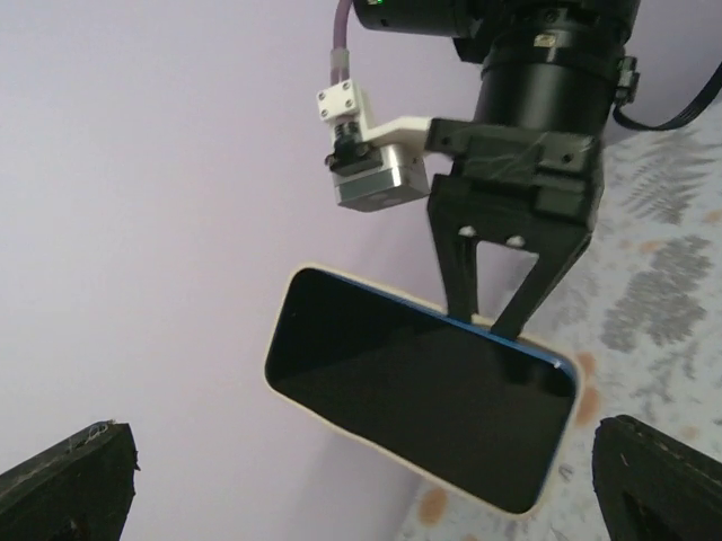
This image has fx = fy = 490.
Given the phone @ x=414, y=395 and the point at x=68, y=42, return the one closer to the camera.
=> The phone @ x=414, y=395 is closest.
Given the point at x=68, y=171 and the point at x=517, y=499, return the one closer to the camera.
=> The point at x=517, y=499 is closest.
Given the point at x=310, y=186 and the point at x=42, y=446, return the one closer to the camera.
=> The point at x=42, y=446 is closest.
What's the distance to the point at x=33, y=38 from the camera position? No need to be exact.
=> The depth is 41 cm.
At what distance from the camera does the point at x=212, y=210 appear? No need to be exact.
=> Looks like 46 cm.
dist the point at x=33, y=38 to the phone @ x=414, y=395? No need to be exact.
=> Looks like 44 cm.
